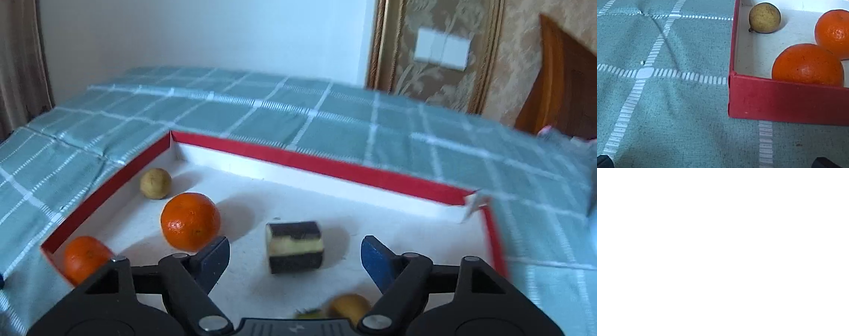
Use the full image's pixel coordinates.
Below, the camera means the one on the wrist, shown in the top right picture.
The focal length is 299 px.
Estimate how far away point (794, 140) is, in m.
0.173
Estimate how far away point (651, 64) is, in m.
0.235
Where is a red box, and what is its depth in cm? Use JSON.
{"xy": [841, 103], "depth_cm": 16.6}
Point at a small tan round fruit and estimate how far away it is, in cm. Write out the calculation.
Pixel: (764, 17)
Edge pixels: (748, 18), (781, 18)
Size in pixels = 781 - 748 = 33 px
Real size: about 3.0 cm
Depth = focal length * real size / size in pixels = 299 * 3.0 / 33 = 27.2 cm
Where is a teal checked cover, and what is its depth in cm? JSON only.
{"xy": [600, 58], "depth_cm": 24.1}
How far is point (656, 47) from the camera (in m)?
0.254
